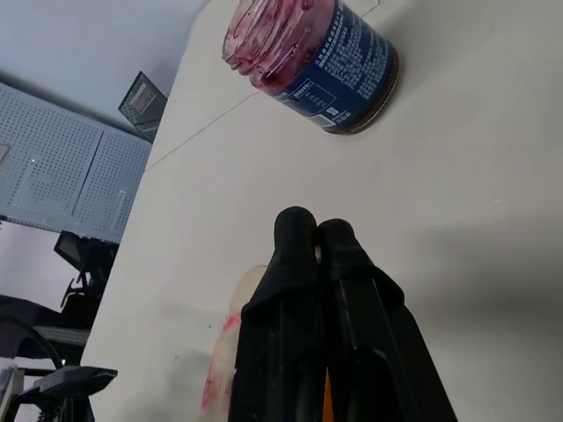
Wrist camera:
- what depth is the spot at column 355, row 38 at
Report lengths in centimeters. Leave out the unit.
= 16.0
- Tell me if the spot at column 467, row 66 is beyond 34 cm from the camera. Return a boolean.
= False
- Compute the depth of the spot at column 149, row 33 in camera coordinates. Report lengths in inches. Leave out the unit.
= 34.7
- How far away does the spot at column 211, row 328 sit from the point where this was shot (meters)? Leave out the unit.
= 0.263
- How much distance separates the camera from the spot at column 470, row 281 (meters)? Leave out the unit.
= 0.119
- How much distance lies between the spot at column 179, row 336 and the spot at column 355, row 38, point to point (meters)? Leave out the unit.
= 0.271
